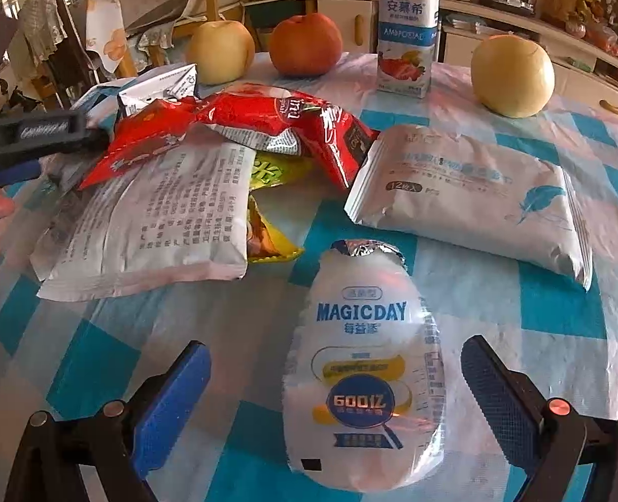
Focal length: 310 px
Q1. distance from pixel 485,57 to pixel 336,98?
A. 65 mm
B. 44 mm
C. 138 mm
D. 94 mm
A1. C

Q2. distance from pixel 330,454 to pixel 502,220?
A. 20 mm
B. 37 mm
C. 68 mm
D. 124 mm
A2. D

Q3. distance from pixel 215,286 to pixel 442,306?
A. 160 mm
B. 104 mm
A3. B

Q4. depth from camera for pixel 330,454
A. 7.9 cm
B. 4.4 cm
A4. A

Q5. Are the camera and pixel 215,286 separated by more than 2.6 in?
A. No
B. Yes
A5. B

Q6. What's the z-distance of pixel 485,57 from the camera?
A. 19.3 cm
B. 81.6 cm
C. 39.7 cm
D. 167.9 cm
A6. A

